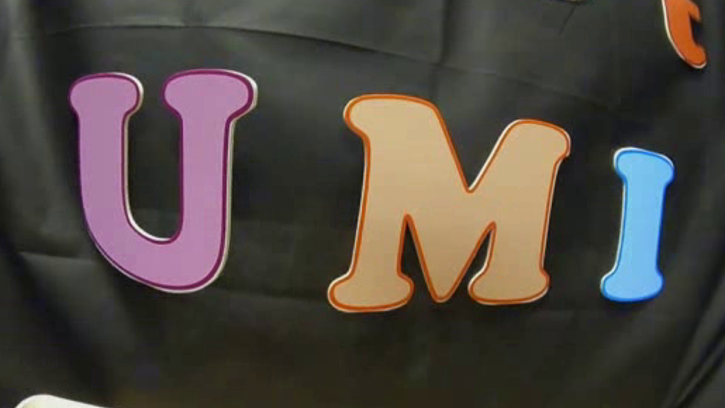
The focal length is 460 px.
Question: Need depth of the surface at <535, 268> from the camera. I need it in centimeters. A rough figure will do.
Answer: 58 cm from the camera.

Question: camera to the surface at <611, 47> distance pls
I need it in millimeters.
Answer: It's about 597 mm away.

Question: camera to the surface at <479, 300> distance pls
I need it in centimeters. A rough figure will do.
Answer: Somewhere near 58 cm.

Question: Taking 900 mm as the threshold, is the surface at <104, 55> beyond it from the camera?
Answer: No

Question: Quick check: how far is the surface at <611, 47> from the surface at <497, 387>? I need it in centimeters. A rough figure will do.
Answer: 63 cm

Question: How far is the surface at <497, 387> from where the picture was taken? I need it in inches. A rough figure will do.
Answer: That's 24 in.

